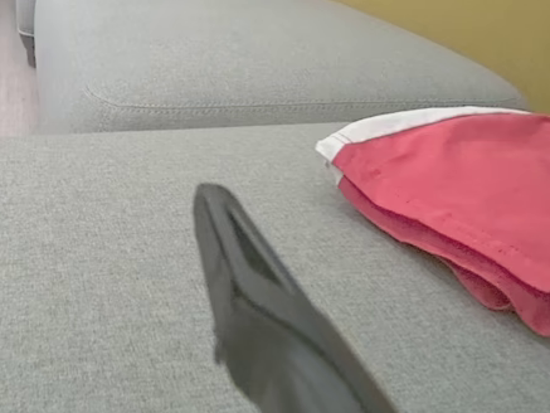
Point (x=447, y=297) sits 325 mm from the camera.
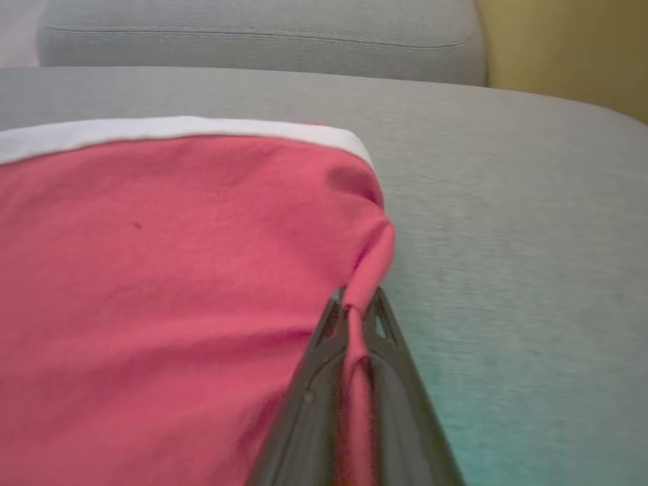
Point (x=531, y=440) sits 116 mm from the camera.
